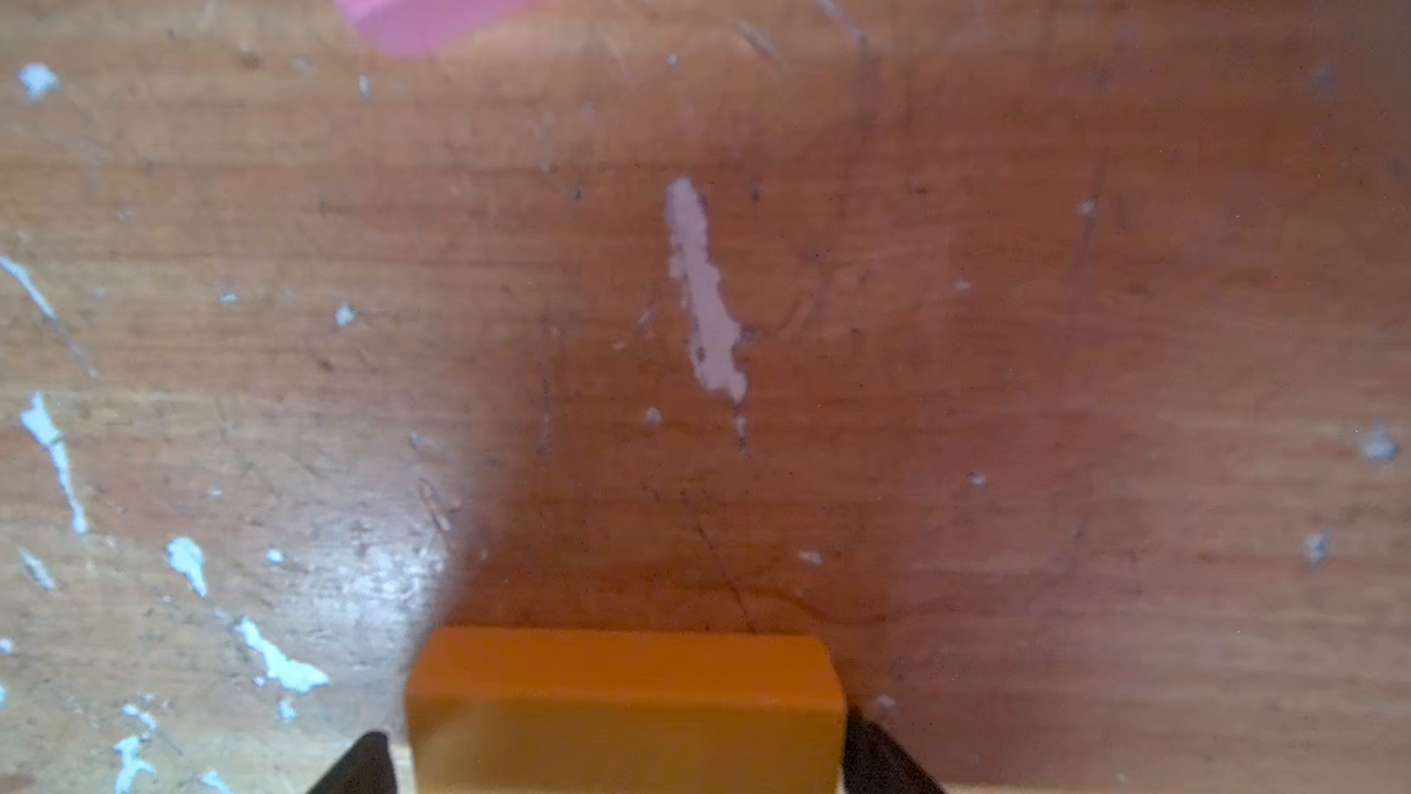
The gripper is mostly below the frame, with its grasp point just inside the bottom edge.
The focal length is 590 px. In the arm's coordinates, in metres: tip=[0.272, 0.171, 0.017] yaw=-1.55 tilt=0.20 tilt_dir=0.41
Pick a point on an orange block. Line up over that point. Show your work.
Orange block: pixel (622, 751)
Where the gripper would land: (626, 766)
Gap right in the image ≈ 0.000 m
Gap up in the image ≈ 0.011 m
Image right, in the arm's axes = (cos(yaw), sin(yaw)) = (cos(-1.55), sin(-1.55)) = (0.021, -1.000)
Image up, in the arm's axes = (-sin(yaw), cos(yaw)) = (1.000, 0.021)
Move = gap right × image right + gap up × image up = 0.000 × (0.021, -1.000) + 0.011 × (1.000, 0.021) = (0.011, 0.000) m
New position = tip + move = (0.272, 0.171) + (0.011, 0.000) = (0.283, 0.171) m
Length of the move = √(0.011² + 0.000²) = 0.011 m
Lined up before the move (within 0.02 m)? 0.011 < 0.02, so yes
